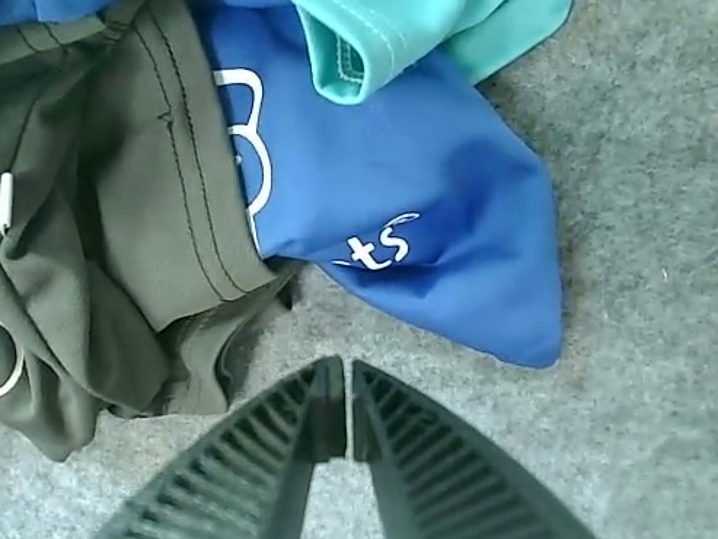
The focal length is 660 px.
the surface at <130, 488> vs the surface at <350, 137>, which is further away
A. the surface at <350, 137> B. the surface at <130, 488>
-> B. the surface at <130, 488>
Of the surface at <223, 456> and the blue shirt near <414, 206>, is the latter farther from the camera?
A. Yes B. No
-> A. Yes
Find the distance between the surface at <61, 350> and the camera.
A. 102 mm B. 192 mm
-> B. 192 mm
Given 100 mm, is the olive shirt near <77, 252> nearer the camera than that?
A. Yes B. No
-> B. No
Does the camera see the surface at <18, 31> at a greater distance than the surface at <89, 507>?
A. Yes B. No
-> B. No
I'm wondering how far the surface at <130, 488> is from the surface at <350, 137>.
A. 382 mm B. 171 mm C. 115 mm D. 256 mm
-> B. 171 mm
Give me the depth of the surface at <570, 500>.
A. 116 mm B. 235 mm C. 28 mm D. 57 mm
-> B. 235 mm
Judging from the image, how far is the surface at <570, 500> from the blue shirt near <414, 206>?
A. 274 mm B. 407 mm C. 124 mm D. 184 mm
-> C. 124 mm
